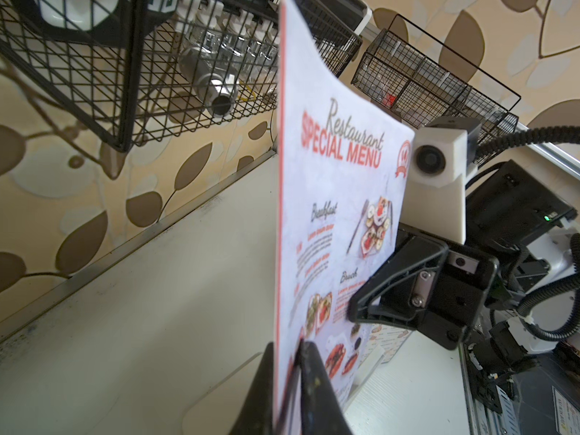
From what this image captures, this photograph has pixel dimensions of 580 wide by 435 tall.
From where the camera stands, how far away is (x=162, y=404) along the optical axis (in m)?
0.315

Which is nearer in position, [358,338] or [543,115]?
[358,338]

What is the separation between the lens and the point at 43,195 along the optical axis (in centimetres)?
27.0

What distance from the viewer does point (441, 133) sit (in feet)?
0.551

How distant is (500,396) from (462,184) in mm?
677

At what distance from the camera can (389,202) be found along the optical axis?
0.148 m

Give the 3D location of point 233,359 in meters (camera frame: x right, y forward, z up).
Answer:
(-0.088, 0.382, -0.209)

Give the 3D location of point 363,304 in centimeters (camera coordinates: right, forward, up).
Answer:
(4.6, 15.3, -5.1)

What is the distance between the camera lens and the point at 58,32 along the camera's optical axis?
124 millimetres

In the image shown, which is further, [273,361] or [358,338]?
[358,338]

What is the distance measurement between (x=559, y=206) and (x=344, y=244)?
8.76 inches

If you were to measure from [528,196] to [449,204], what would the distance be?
0.096 m

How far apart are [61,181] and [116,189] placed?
0.261ft

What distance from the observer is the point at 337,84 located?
0.075 meters

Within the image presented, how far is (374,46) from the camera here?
61.7cm

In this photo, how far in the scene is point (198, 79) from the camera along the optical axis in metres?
0.172

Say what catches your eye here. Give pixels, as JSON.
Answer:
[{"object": "long narrow black wire rack", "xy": [103, 75]}]

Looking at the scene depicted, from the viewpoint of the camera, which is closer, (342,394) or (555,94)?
(342,394)
